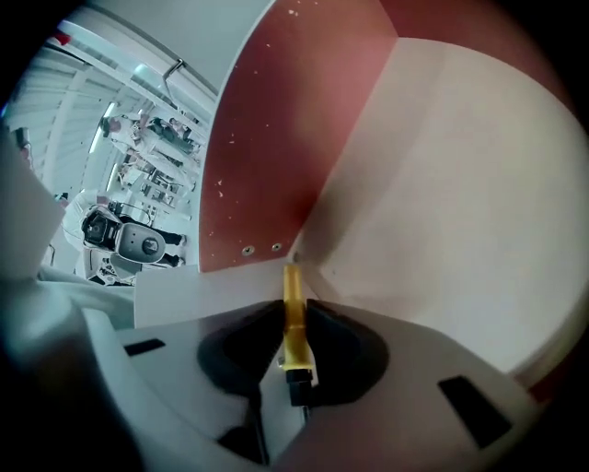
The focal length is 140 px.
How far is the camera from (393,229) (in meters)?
0.095

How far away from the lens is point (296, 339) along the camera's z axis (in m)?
0.096

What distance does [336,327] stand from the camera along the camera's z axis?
69 mm

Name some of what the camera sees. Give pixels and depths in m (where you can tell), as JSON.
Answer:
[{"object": "open drawer", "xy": [442, 176]}, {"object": "yellow-handled screwdriver", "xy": [292, 287], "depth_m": 0.110}]
